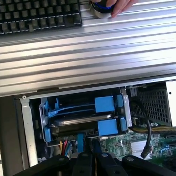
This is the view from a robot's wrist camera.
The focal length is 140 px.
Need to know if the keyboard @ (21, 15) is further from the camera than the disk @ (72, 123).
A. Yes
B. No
A.
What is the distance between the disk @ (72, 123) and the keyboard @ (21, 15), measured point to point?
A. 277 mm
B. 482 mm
A.
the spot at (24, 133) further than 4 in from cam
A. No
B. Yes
B.
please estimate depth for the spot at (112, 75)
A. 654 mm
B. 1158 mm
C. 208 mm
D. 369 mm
D.
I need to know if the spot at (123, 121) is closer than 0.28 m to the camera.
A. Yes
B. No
A.
